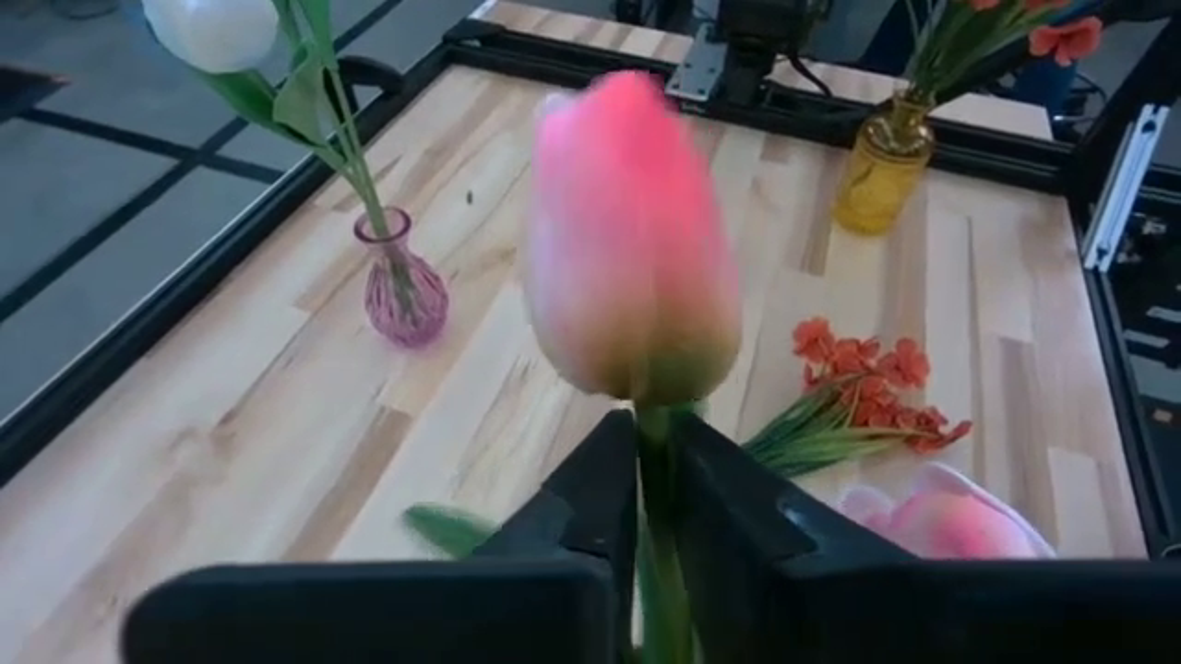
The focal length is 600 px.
Not the length, the width: how wide is the yellow vase?
6.5 cm
Looking at this picture, how long is the yellow vase?
12.4 cm
Order the bloom at (218, 34) and the pink tulip stem at (661, 589) by distance to the camera: which is closest?
The pink tulip stem
